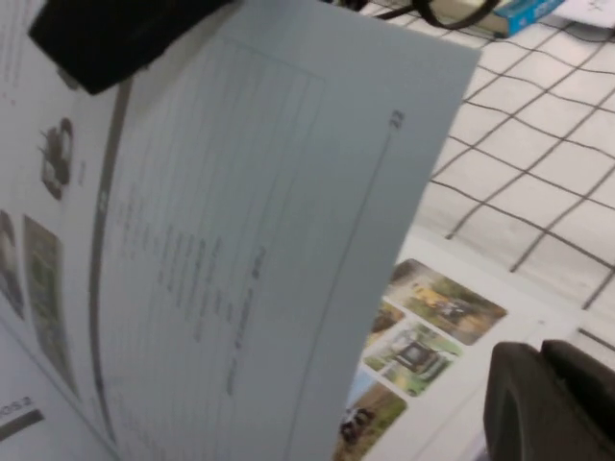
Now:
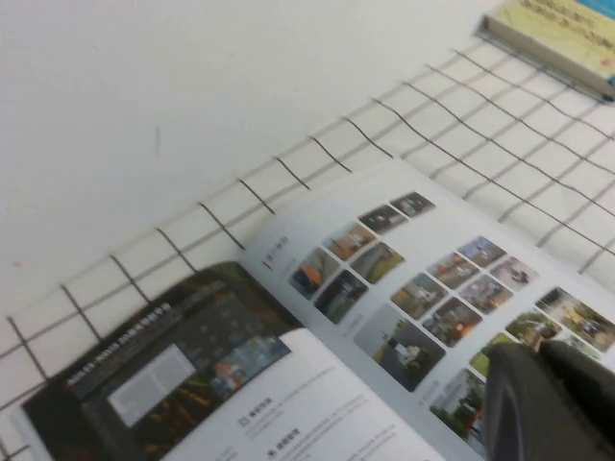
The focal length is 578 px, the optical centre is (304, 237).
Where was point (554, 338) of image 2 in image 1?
[390, 330]
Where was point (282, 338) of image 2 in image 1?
out of view
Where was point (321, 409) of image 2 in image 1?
out of view
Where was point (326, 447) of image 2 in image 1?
out of view
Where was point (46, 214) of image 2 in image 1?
out of view
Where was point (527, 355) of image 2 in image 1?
on the gripper
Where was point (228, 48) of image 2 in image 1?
out of view
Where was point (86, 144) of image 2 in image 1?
out of view
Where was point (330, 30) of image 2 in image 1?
out of view
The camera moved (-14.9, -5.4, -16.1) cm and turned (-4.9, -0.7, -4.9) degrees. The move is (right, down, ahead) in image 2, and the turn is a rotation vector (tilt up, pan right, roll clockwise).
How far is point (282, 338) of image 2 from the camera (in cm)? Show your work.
Match in image 1: out of view, so can't triangulate
Depth by eye ≈ 46.6 cm
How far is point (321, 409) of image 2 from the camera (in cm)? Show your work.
Match in image 1: out of view, so can't triangulate
Depth by eye ≈ 42.4 cm
